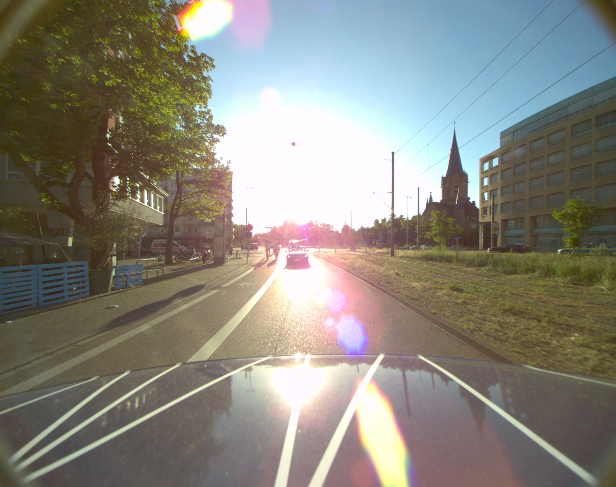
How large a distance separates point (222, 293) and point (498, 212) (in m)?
59.8

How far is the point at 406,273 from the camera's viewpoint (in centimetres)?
1027

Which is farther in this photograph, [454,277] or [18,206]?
[18,206]

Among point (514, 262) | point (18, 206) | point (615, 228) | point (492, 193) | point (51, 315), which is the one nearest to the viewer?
point (51, 315)

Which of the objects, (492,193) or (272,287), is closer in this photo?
(272,287)

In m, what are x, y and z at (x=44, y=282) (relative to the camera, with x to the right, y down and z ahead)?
(-6.66, 0.91, 5.44)

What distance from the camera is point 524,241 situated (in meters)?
41.6

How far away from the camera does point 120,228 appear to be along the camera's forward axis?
702 centimetres

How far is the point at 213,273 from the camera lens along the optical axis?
1270 cm

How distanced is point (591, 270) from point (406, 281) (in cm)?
572

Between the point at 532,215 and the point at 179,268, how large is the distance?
57.2 metres

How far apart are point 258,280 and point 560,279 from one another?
11.9 metres

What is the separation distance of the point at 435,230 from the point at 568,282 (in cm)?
1523

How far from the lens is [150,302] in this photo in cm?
651

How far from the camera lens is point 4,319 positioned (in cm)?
456

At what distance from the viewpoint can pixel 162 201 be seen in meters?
27.7

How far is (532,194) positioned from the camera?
132 ft

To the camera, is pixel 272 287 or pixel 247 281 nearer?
pixel 272 287

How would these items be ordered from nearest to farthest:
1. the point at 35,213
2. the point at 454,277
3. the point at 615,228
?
the point at 454,277 < the point at 35,213 < the point at 615,228

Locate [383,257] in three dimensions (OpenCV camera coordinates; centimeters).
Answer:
(785, 119, 2270)

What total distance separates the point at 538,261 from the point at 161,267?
2199 cm

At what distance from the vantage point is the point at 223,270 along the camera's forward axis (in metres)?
13.8

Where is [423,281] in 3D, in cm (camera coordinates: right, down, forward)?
(446, 139, 841)
